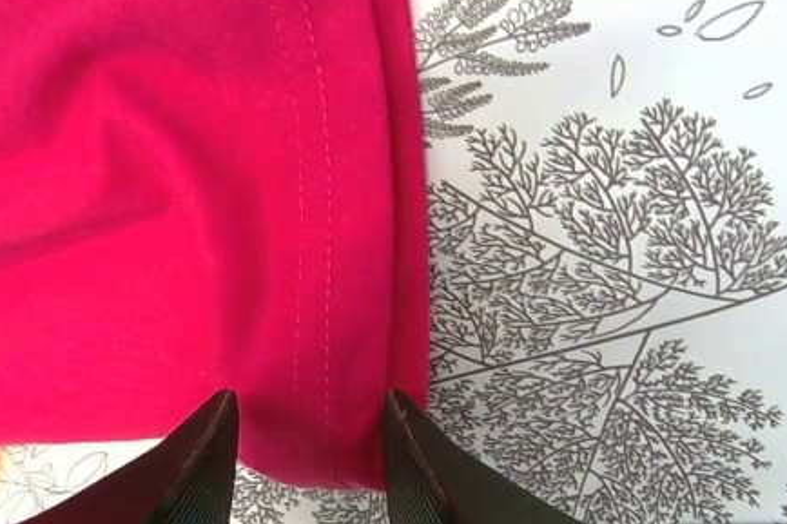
Question: I need the approach-axis distance from the fingertips to the stitched hem near column 314, row 145.
[A] 0.067 metres
[B] 0.046 metres
[C] 0.022 metres
[D] 0.032 metres
Answer: B

